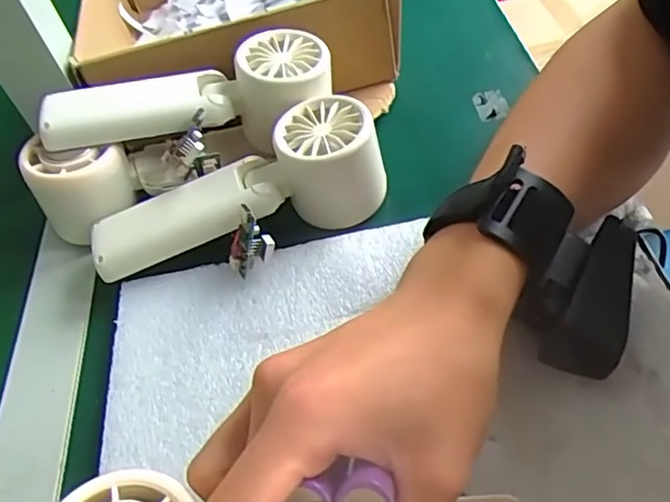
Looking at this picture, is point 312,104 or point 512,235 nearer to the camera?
point 512,235

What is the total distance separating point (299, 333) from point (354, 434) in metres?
0.12

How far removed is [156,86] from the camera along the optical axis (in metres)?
0.35

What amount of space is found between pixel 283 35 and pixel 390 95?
3.40 inches

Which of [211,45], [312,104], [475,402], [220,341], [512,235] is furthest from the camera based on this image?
[211,45]

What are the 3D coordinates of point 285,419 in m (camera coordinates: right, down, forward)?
(-0.015, 0.050, 0.176)

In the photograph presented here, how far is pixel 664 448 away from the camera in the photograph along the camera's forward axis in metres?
0.23

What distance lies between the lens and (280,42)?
360mm

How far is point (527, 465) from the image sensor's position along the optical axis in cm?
24.2

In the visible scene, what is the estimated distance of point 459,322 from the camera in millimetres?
210

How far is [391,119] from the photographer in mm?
392

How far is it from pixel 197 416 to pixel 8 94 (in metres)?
0.24

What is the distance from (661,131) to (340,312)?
18.4cm

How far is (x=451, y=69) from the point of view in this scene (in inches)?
16.61

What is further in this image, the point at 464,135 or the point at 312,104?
the point at 464,135

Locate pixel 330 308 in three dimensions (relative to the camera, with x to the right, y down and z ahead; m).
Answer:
(-0.002, 0.029, 0.300)

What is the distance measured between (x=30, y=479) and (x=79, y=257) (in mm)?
131

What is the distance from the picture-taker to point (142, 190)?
366 millimetres

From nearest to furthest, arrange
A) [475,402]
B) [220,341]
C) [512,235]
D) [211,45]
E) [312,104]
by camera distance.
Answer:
[475,402], [512,235], [220,341], [312,104], [211,45]

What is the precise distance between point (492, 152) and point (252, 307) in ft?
0.47

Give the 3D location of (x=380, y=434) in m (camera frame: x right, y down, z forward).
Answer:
(0.014, 0.056, 0.184)

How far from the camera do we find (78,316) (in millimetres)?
337
